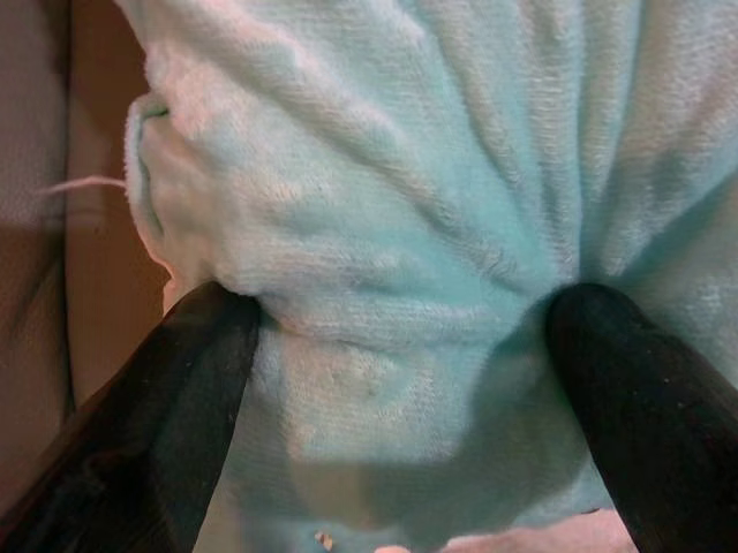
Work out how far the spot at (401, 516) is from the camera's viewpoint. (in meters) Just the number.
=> 0.100
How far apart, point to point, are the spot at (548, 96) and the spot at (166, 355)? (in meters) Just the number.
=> 0.075
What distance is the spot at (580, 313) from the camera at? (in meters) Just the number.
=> 0.090
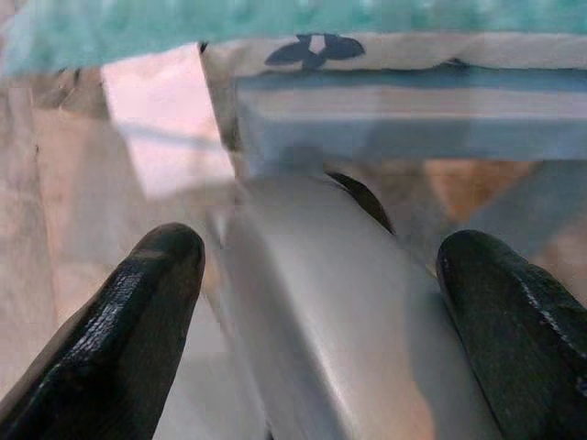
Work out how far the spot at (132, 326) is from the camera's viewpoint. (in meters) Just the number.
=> 0.062
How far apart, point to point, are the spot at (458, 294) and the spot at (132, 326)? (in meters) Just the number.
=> 0.071
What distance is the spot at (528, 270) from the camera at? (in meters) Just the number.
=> 0.074
